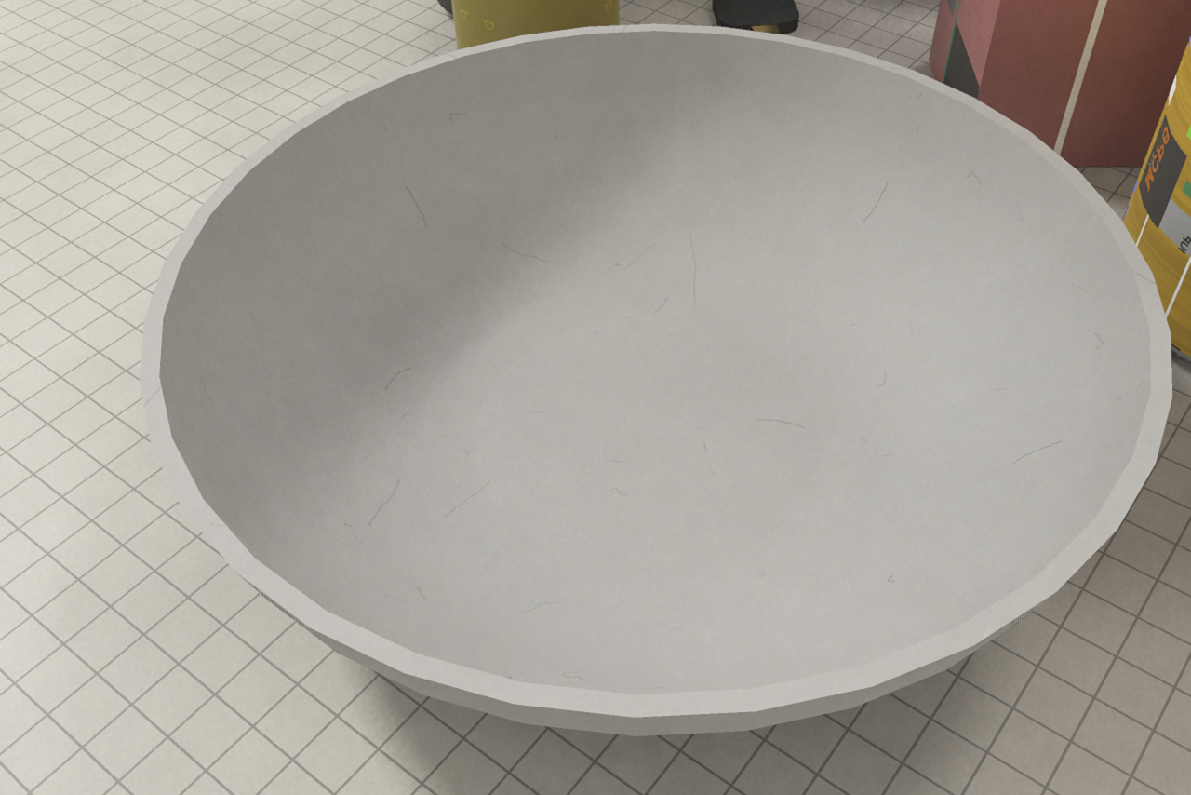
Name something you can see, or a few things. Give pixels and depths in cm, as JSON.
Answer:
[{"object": "bowl", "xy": [656, 376], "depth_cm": 23.2}]

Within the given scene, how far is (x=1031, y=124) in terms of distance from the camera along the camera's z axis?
0.275m

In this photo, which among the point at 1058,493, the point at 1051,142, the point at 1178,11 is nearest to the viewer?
the point at 1058,493

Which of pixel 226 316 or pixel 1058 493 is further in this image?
pixel 226 316

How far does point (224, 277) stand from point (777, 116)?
120 mm

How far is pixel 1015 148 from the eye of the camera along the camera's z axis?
21.8cm

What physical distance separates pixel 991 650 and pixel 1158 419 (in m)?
0.048

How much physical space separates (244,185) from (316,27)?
0.148 m

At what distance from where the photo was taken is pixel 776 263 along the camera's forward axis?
248mm

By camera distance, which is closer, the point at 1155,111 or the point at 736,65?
the point at 736,65

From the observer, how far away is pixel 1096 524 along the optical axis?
0.154 meters

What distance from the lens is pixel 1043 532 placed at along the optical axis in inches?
6.83

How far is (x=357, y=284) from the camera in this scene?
0.766ft

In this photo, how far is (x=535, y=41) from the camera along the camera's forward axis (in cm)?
24.6

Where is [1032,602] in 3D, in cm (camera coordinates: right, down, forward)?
(5.5, 2.6, 14.6)

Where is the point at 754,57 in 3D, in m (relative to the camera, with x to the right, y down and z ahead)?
(0.034, -0.072, 0.247)

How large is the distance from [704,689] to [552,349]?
0.090 meters

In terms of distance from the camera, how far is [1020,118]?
0.275 metres
